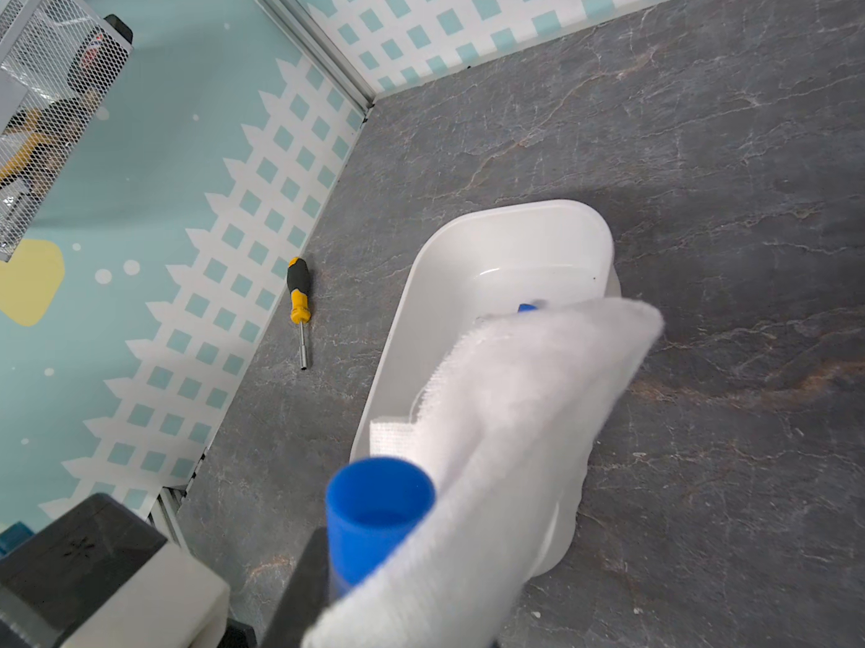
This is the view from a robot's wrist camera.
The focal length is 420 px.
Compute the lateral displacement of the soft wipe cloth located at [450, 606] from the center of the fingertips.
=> Right 1.2 cm
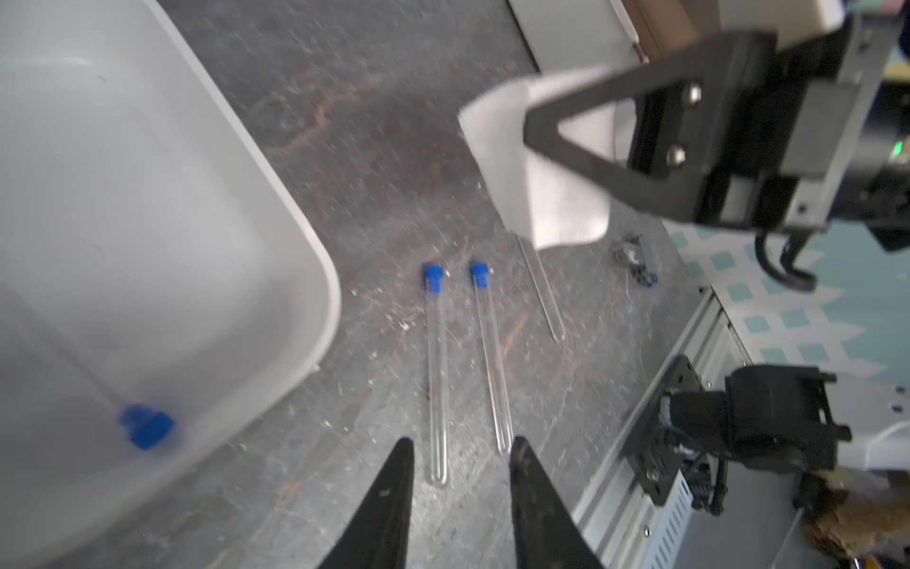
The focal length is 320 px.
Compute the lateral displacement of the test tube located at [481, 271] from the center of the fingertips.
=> Right 2.2 cm
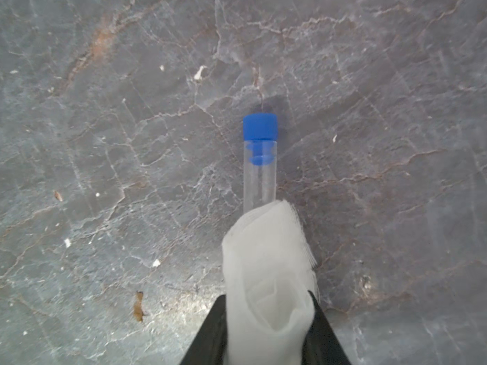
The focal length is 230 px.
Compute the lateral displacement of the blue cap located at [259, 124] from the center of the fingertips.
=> Left 0.2 cm
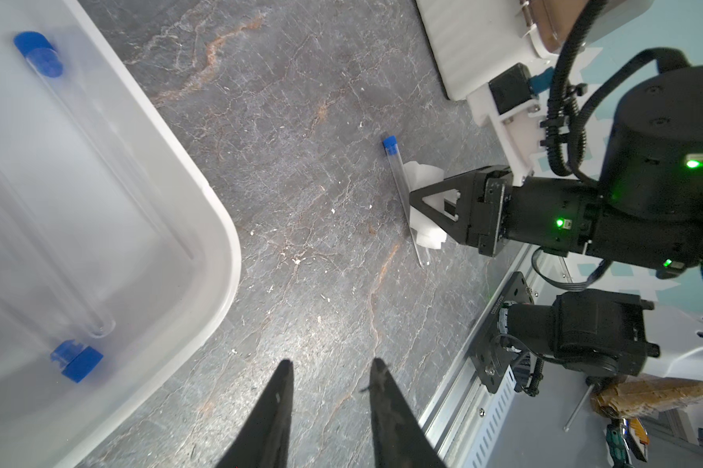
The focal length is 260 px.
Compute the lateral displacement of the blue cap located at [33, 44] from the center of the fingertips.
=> Left 17.2 cm
